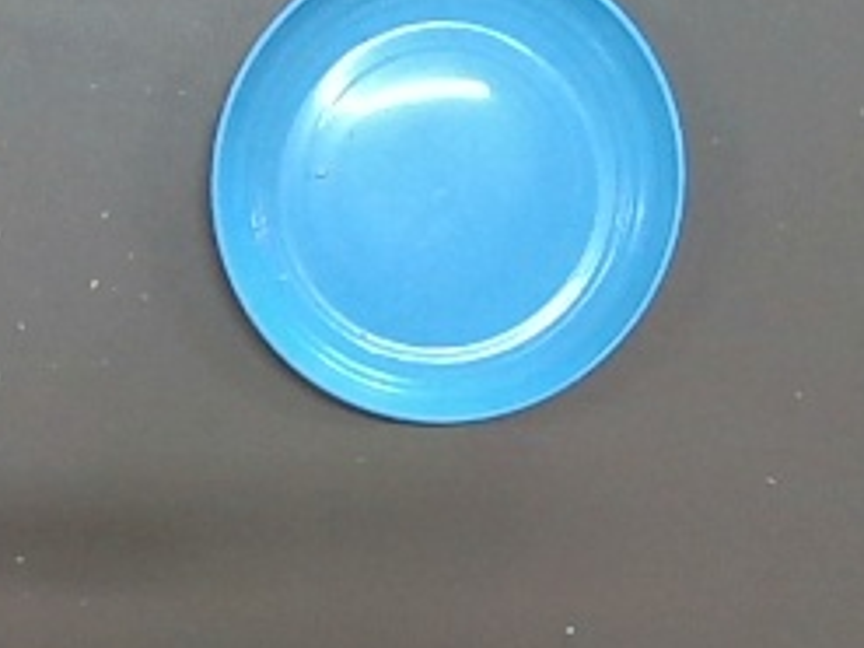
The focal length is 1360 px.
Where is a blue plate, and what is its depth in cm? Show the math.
Position in the image: (452, 131)
Edge pixels: (215, 182), (683, 182)
Size in the image = 683 - 215 = 468 px
Real size ≈ 19.7 cm
Distance = focal length × real size / size in the image = 1360 × 19.7 / 468 = 57.2 cm
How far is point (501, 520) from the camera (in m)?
0.624
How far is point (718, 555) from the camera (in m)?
0.632
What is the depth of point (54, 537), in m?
0.616
